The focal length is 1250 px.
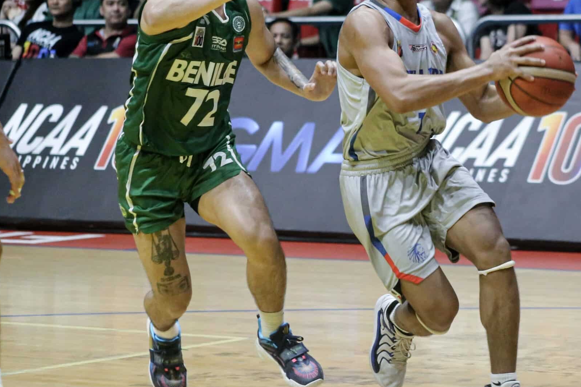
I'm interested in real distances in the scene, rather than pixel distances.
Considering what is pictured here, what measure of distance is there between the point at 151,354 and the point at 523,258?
197 inches

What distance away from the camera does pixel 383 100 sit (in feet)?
16.6

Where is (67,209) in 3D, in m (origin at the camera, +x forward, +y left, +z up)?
(11.70, 2.08, -0.15)

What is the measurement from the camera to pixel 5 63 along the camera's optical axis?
12.4 metres

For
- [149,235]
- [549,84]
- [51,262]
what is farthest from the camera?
[51,262]

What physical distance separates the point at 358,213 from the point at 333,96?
5550 millimetres

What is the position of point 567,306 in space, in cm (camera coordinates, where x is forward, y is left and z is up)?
(769, -170, -70)

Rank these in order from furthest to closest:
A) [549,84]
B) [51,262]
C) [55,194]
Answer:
[55,194] → [51,262] → [549,84]

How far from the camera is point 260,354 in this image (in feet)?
17.9

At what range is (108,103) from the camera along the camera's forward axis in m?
11.7

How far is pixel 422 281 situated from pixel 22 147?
7.65 metres

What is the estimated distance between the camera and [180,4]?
4983 millimetres

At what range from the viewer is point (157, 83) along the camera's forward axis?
17.6 feet

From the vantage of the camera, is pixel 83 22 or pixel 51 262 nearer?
pixel 51 262

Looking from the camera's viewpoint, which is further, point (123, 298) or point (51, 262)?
point (51, 262)

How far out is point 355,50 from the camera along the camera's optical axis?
5105mm

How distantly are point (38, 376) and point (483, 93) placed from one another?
240 cm

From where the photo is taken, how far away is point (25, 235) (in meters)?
11.8

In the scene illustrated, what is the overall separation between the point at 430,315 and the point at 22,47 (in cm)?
848

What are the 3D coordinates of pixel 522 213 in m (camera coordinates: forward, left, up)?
(9.99, -1.86, -0.16)

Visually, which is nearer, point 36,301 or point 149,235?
point 149,235

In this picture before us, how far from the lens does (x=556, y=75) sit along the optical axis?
4569mm

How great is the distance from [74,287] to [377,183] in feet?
12.9
